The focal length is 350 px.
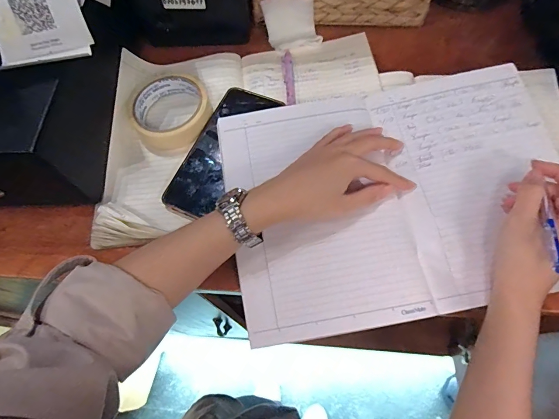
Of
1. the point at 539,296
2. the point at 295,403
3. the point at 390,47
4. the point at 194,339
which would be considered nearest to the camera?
the point at 539,296

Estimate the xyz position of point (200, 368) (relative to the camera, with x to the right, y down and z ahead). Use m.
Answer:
(-0.280, 0.566, 1.234)

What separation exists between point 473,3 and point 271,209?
439 mm

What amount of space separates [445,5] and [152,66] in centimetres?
42.0

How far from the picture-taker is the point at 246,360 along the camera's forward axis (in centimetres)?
125.7

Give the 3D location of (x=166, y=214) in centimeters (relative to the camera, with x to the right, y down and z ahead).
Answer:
(-12.1, 0.5, 37.2)

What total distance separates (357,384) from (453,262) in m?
1.03

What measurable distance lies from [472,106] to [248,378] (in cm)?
116.3

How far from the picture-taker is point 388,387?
1.16m

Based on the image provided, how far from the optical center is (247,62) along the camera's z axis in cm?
45.5

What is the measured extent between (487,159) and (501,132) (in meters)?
0.04

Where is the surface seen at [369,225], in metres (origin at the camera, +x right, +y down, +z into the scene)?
(0.089, 0.016, 0.340)

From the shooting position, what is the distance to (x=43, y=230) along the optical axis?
0.38m

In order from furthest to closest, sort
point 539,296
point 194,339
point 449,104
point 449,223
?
point 194,339 → point 449,104 → point 449,223 → point 539,296

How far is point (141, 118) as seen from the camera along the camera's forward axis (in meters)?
0.42

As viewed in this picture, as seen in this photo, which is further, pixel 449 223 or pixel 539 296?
pixel 449 223

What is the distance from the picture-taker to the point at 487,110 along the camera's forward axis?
374 mm

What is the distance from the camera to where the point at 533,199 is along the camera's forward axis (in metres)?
0.29

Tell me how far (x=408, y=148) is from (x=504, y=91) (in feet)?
0.41

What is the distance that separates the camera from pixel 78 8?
0.32 m

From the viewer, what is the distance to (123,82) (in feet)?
1.39

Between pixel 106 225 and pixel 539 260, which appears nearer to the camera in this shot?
pixel 539 260

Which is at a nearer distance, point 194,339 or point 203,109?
point 203,109
